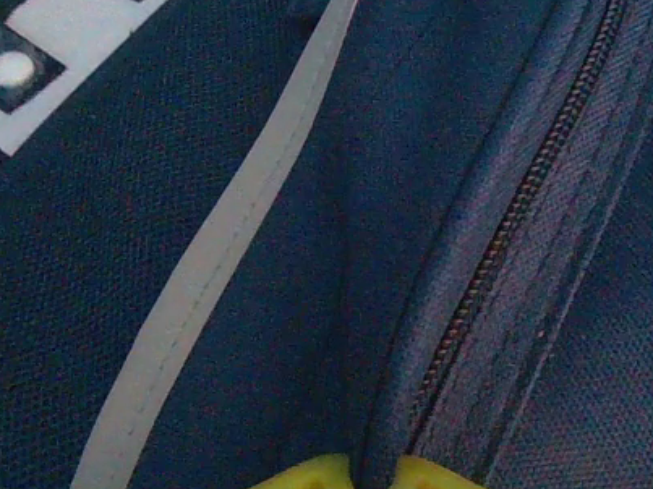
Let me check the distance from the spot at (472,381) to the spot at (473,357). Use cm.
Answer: 0.4 cm.
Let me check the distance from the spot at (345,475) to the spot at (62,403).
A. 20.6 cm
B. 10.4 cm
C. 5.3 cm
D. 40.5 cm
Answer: C
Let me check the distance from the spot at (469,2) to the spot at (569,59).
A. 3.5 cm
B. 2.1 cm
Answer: B
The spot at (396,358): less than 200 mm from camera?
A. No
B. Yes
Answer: B
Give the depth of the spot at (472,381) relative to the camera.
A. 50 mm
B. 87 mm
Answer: B
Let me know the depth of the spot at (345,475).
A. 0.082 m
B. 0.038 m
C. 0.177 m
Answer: A
